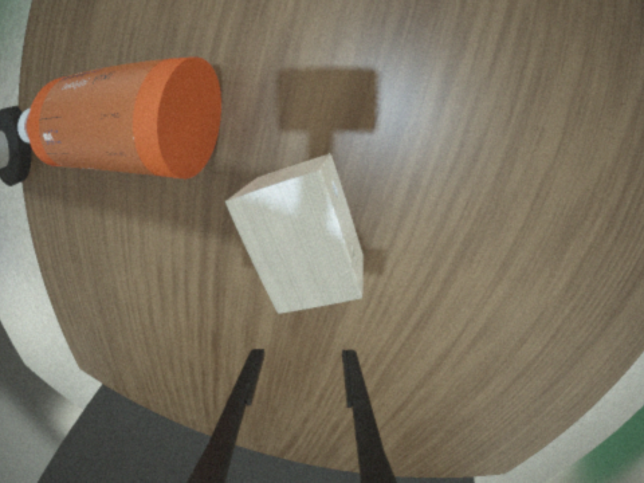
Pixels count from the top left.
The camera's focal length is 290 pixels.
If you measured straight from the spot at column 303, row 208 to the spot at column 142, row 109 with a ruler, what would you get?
8.9 centimetres

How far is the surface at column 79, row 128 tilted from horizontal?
3 deg

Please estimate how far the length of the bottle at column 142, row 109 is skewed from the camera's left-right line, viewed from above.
8 deg

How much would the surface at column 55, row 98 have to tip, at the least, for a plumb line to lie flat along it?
58 deg

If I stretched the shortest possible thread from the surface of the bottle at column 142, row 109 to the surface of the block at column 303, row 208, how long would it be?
2.8 centimetres

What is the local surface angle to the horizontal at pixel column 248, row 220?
0 deg

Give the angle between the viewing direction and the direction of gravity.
27 deg

